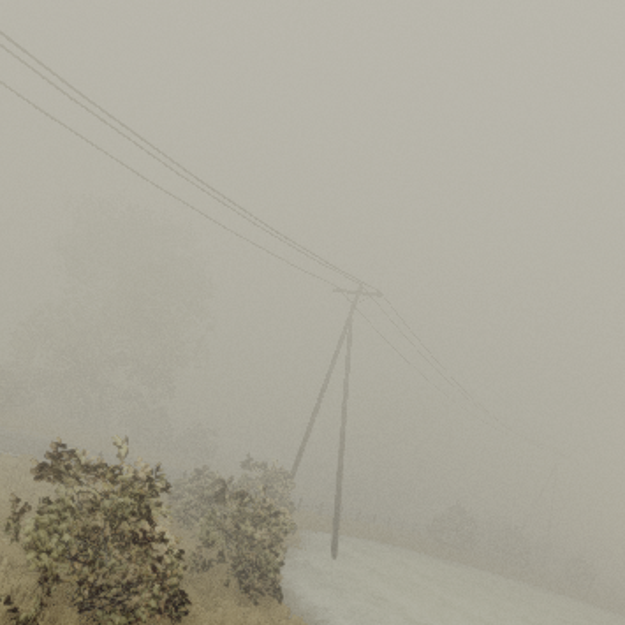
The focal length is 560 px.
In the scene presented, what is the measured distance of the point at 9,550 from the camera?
9570 mm

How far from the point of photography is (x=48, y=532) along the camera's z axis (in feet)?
23.8

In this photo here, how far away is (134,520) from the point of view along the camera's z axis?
8.27m

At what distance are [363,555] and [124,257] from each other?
2813cm

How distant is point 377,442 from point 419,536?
109 ft

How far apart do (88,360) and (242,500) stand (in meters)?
31.4

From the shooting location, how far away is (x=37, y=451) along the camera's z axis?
23.0m

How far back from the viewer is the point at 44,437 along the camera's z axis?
30923 millimetres

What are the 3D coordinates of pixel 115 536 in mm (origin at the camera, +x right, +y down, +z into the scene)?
(-3243, 3692, 8617)

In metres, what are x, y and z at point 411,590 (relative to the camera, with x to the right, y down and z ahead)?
(4.08, 11.66, 22.36)

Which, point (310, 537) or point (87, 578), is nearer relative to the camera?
point (87, 578)

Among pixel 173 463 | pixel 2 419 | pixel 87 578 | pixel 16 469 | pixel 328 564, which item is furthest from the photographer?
pixel 173 463

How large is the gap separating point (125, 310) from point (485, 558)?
107 feet

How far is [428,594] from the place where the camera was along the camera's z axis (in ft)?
75.3

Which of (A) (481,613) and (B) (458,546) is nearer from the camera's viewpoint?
(A) (481,613)

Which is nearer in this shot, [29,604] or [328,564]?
[29,604]

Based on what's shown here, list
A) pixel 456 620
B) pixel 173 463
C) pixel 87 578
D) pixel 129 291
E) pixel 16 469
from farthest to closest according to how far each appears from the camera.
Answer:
pixel 129 291 → pixel 173 463 → pixel 456 620 → pixel 16 469 → pixel 87 578

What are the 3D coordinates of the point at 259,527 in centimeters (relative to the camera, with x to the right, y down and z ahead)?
(-127, 516, 1275)
